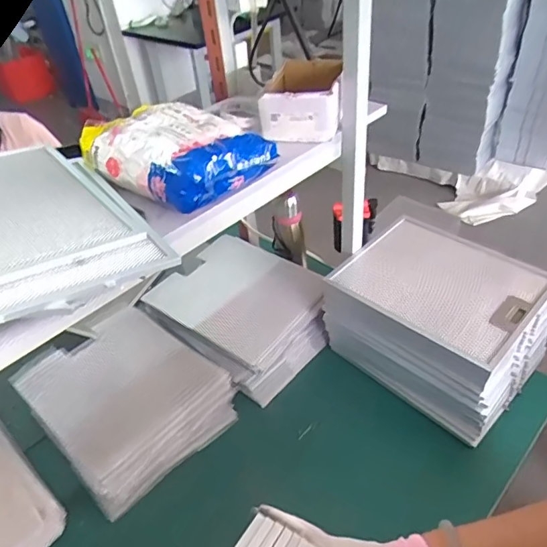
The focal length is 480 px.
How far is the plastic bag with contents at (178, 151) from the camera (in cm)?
71.5
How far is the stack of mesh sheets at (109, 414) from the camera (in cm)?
93.8
